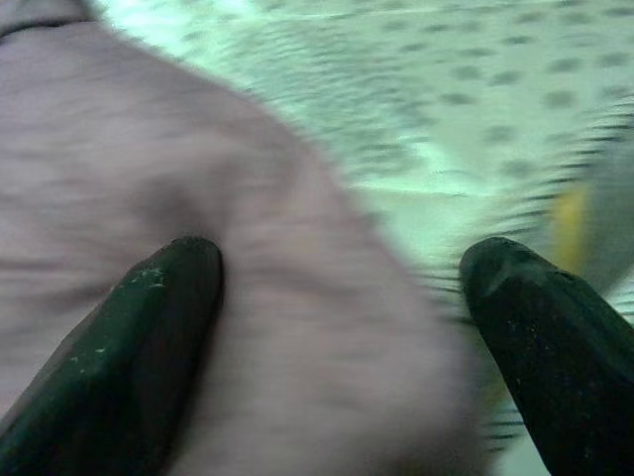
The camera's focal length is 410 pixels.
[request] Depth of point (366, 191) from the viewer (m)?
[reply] 0.102
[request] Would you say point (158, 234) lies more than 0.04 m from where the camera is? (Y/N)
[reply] Y
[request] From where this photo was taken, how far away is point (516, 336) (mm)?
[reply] 78
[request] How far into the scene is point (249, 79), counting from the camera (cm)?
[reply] 13.2
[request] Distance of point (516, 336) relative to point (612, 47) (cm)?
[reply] 11.2
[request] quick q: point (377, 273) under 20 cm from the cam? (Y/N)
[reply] Y
